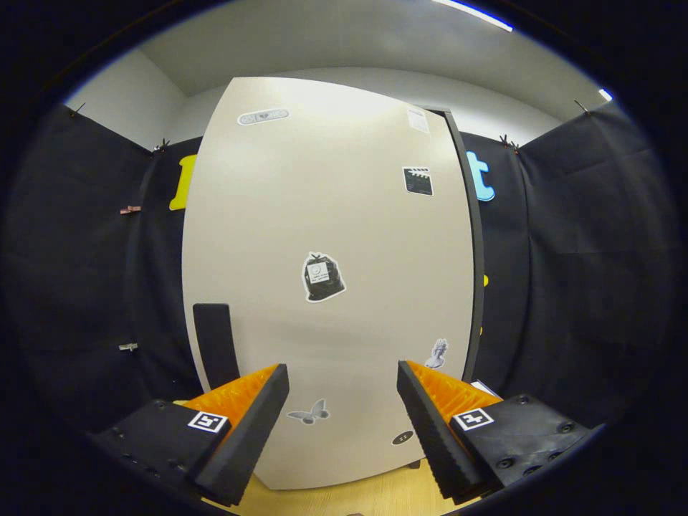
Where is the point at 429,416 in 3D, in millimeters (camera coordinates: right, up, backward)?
(38, -80, -76)

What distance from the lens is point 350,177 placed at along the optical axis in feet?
0.838

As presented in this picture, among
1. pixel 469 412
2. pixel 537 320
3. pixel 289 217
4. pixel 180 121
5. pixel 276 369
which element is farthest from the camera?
pixel 180 121

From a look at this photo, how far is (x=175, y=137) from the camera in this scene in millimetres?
887

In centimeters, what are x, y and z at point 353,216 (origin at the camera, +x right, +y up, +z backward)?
(1.1, 5.2, -25.2)

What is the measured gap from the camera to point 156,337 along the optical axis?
28.35 inches

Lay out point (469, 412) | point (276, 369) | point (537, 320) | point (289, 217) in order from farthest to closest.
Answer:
point (537, 320)
point (289, 217)
point (276, 369)
point (469, 412)

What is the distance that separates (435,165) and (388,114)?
4.48 inches

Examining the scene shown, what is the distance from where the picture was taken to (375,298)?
0.830 ft

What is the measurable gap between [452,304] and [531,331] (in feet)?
2.916

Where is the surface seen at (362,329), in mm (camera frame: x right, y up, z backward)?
(21, -89, -246)

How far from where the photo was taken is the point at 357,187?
0.843 ft

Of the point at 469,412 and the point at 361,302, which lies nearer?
the point at 469,412

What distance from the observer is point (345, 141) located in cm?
25.8

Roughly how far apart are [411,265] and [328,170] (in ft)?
0.519

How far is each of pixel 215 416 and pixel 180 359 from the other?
3.281 ft

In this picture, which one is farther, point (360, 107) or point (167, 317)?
point (167, 317)

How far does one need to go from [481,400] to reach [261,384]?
122 mm

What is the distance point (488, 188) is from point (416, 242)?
2.760 ft

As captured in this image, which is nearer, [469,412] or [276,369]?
[469,412]

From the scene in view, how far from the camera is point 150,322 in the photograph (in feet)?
2.382

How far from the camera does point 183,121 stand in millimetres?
913

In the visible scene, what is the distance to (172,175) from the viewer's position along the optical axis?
2.662 feet
